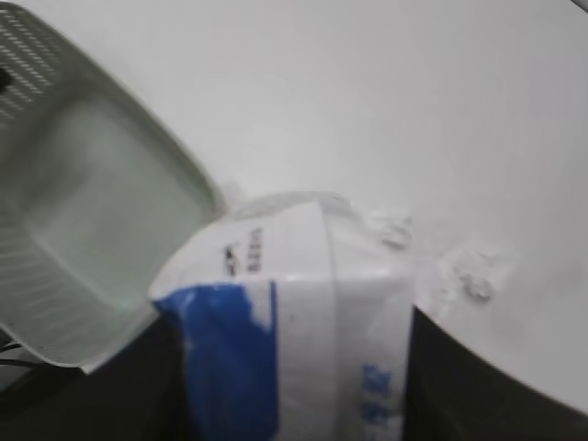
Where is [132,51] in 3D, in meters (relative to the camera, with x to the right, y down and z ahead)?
(-0.155, -0.144, 0.431)

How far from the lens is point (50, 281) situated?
0.36 m

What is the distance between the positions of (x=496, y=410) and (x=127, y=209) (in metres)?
0.37

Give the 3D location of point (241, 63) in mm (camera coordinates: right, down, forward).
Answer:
(-52, -133, 430)

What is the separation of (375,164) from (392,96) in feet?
0.23

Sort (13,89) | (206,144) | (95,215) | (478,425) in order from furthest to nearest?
(206,144) → (95,215) → (13,89) → (478,425)

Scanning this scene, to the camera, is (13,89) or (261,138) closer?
(13,89)

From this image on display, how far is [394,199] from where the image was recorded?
40.7 centimetres

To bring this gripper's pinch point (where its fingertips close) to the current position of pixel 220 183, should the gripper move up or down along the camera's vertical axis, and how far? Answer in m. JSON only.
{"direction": "up", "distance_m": 0.044}

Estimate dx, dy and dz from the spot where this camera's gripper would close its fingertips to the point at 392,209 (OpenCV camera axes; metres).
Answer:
(0.088, -0.021, 0.284)

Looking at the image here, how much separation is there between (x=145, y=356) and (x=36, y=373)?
14.54 inches

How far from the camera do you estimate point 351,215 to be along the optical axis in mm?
393

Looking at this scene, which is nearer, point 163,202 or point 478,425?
point 478,425

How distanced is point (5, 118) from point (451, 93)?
38.2 cm

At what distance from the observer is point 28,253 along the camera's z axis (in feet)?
1.19

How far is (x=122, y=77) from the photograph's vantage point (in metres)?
0.42

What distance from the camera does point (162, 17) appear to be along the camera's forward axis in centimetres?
43.7

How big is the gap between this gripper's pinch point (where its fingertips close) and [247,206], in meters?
0.28

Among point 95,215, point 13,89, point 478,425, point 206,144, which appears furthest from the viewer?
point 206,144

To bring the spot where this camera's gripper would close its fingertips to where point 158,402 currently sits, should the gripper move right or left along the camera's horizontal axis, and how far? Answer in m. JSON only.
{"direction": "left", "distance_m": 0.018}

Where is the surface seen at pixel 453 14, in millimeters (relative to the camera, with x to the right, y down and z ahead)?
(152, -183, 439)

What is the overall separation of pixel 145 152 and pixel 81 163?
0.178ft

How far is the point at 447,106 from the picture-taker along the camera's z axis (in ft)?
1.39

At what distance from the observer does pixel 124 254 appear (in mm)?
381

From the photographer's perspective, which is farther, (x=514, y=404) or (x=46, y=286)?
(x=46, y=286)

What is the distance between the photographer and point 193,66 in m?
0.43

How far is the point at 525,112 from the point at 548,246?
0.12 meters
